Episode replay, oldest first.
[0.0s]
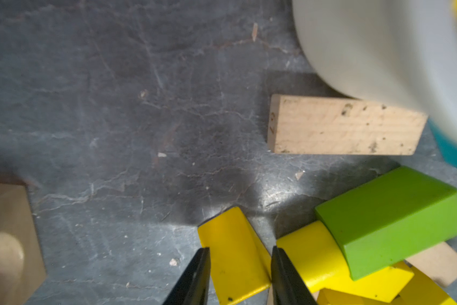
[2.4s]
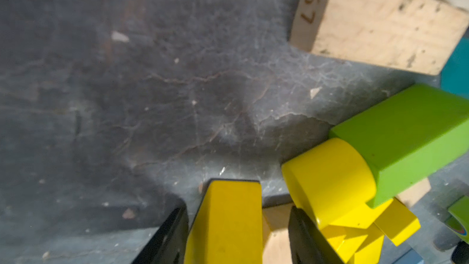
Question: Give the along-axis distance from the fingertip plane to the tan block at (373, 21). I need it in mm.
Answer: approx. 6mm

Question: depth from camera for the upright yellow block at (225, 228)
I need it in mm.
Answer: approx. 88mm

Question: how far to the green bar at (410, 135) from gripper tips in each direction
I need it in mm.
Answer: right: 77mm / up: 38mm / forward: 11mm

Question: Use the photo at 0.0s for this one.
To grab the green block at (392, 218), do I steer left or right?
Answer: right

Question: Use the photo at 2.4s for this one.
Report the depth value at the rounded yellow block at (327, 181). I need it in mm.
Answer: approx. 87mm

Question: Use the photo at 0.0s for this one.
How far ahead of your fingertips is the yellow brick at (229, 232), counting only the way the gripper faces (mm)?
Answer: approx. 8mm

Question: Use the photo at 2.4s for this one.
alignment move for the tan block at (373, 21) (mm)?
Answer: right: 44mm / up: 82mm

